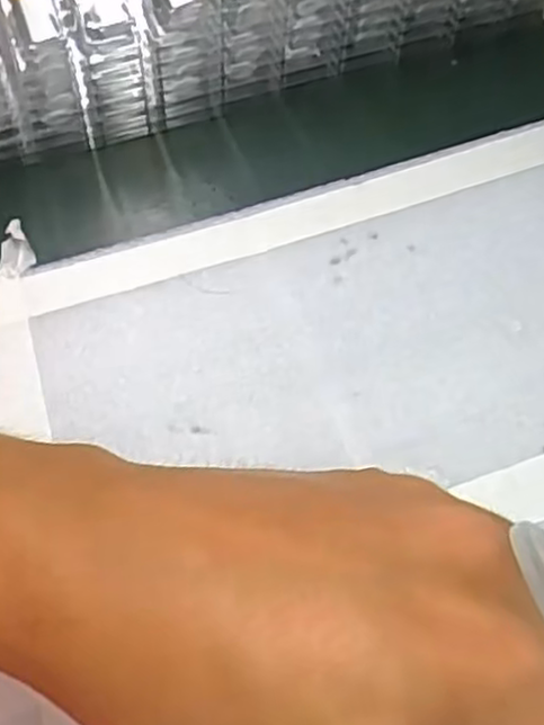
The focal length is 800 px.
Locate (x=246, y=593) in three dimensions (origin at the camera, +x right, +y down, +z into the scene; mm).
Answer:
(-5, 43, 157)

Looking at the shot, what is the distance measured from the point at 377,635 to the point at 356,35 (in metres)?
0.30

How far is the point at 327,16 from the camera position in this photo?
1.179 ft

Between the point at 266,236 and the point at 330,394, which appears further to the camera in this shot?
the point at 266,236

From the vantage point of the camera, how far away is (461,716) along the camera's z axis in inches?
6.23

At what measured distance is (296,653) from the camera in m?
0.15

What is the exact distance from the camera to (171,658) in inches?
6.06

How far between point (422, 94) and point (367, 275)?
0.434 feet

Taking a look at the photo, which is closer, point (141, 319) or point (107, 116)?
point (141, 319)

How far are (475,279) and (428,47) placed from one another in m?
0.14

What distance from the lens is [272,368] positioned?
29.5 cm

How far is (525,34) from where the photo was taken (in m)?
0.41

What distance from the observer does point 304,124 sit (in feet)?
1.27

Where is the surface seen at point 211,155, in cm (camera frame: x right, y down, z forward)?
(-3.0, -10.1, 38.3)

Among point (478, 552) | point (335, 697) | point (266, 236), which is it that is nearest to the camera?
point (335, 697)

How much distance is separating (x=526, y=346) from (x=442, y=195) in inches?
3.04

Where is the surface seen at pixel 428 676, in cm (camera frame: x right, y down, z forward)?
(2.8, 5.7, 15.6)

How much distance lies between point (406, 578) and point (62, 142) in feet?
0.89

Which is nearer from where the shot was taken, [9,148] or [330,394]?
[330,394]

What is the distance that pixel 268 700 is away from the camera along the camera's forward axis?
154mm

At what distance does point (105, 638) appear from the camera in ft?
0.51

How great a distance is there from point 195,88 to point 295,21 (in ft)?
0.18

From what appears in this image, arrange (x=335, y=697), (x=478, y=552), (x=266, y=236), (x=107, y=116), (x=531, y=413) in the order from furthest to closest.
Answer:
(x=107, y=116)
(x=266, y=236)
(x=531, y=413)
(x=478, y=552)
(x=335, y=697)
